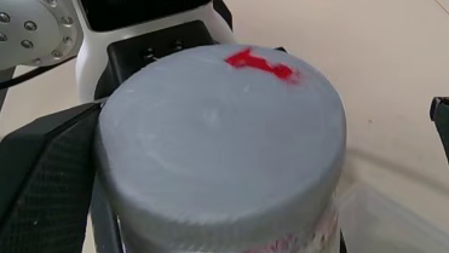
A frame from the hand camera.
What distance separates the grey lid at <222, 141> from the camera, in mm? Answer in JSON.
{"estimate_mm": 84}

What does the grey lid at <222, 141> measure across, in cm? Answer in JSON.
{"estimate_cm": 4.5}

